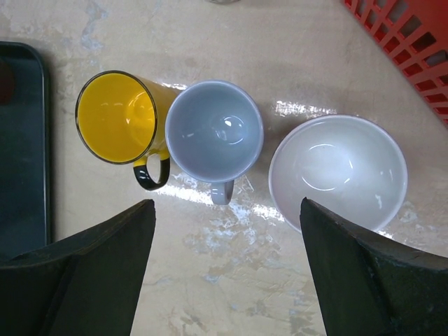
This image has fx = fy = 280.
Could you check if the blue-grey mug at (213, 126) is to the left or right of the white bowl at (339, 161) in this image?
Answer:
left
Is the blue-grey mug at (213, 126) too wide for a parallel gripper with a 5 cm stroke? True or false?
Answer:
true
